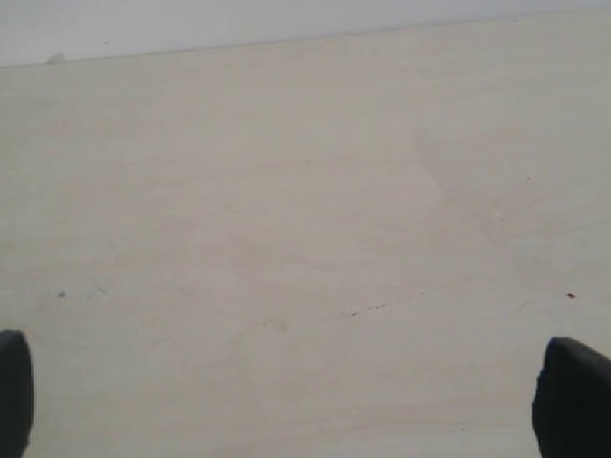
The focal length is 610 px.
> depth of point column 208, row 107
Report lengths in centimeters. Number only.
54.1
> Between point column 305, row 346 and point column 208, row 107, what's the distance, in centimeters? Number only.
29.1
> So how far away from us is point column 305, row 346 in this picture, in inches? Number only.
12.6
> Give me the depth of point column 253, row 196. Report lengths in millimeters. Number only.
430
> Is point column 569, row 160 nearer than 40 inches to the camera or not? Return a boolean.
True
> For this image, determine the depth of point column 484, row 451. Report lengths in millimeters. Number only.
268
